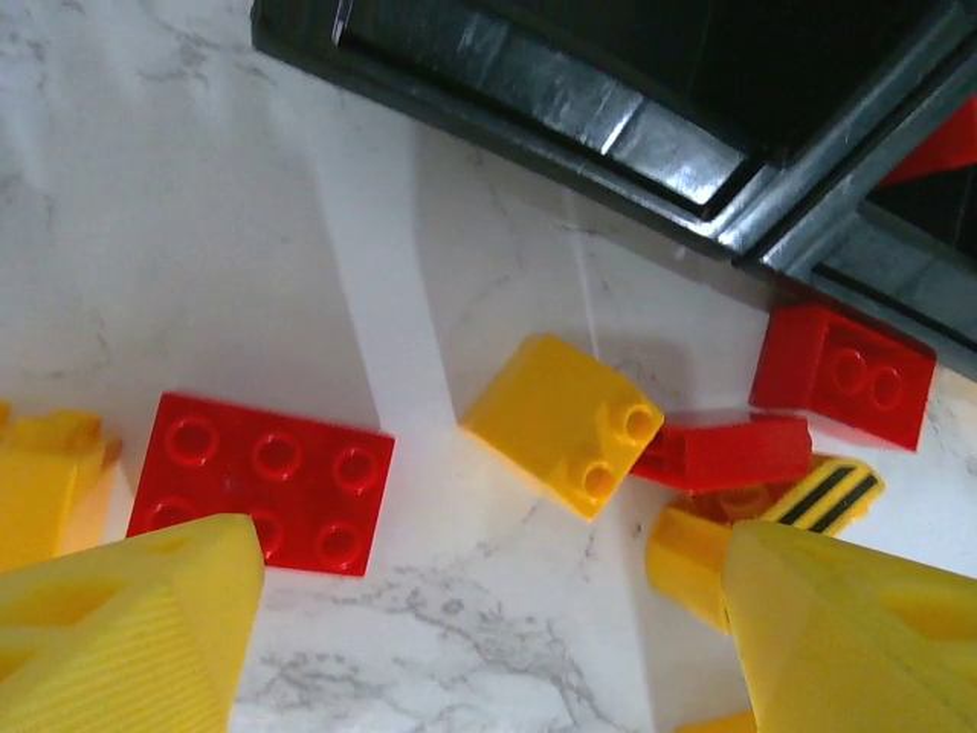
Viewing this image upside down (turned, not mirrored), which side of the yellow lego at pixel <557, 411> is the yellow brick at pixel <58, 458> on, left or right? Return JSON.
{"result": "right"}

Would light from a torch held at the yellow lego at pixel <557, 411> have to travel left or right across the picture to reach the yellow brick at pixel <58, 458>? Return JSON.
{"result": "left"}

